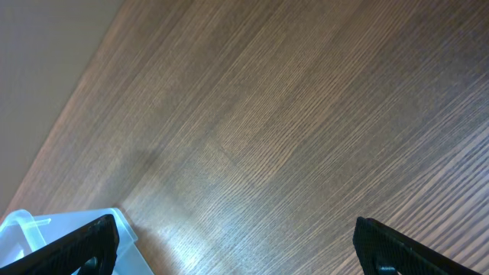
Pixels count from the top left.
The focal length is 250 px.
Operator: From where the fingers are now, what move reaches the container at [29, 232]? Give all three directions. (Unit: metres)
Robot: That's 0.237m left, 0.139m down and 0.130m forward.
